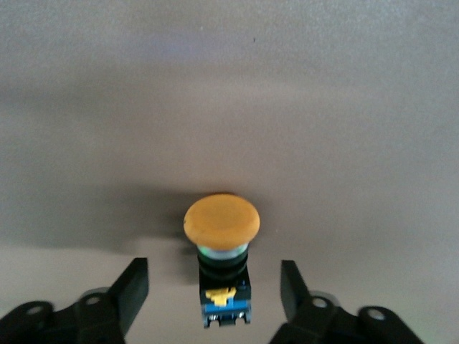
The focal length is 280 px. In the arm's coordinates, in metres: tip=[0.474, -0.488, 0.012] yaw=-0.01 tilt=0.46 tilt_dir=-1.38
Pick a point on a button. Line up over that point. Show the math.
Button: at (221, 251)
Spot straight below the gripper: (214, 280)
Gap right in the image: about 0.005 m
Gap up in the image: about 0.033 m
Image right, in the arm's axes = (cos(yaw), sin(yaw)) = (cos(-0.01), sin(-0.01)) = (1.000, -0.010)
Image up, in the arm's axes = (-sin(yaw), cos(yaw)) = (0.010, 1.000)
Move = gap right * image right + gap up * image up = 0.005 * (1.000, -0.010) + 0.033 * (0.010, 1.000) = (0.005, 0.033) m
New position = tip + move = (0.474, -0.488) + (0.005, 0.033) = (0.479, -0.455) m
Distance to move = sqrt(0.005^2 + 0.033^2) = 0.033 m
Already lined up (within 0.02 m)? 0.033 >= 0.02, so no
